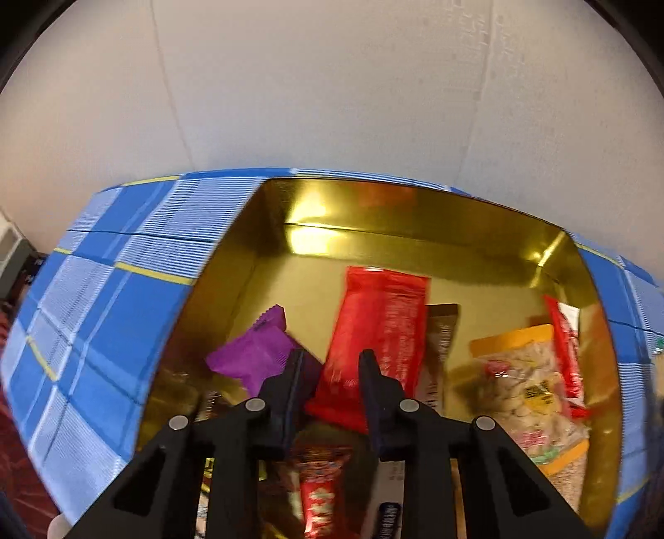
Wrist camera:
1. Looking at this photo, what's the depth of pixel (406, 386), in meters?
0.114 m
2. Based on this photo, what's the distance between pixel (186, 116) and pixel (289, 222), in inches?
9.9 in
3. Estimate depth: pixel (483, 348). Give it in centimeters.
12.3 cm
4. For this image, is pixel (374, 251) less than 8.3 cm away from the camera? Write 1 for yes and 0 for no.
0
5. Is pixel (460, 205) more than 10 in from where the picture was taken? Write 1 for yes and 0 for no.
0
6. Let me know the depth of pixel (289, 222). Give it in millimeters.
223 mm
